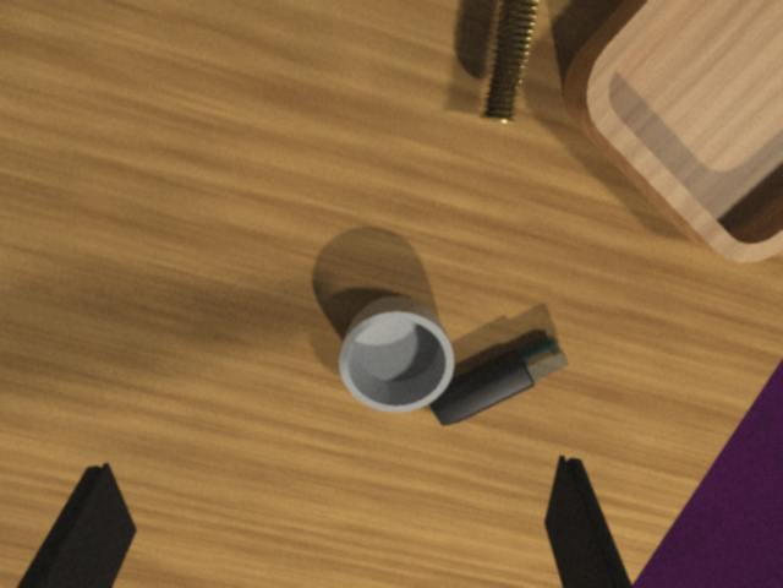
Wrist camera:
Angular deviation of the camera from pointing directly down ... 23 deg
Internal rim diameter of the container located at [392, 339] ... 4 cm
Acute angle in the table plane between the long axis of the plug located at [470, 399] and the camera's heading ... 60 deg
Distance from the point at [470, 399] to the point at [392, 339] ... 4 cm
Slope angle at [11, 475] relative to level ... 0 deg
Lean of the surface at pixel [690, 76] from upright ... 90 deg
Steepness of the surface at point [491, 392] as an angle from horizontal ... 1 deg
